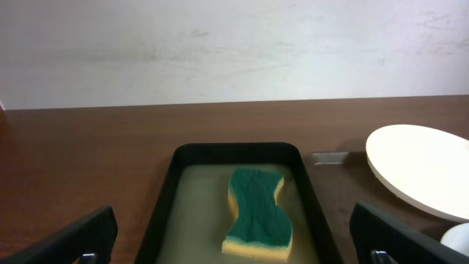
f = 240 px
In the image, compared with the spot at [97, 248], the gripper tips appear higher.
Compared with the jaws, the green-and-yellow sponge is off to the right.
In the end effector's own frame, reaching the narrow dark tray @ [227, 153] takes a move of 1.2 centimeters left, 12.7 centimeters down and 25.8 centimeters forward.
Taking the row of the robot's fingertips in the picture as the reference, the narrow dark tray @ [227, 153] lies above it.
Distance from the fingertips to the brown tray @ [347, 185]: 30.5 centimeters.
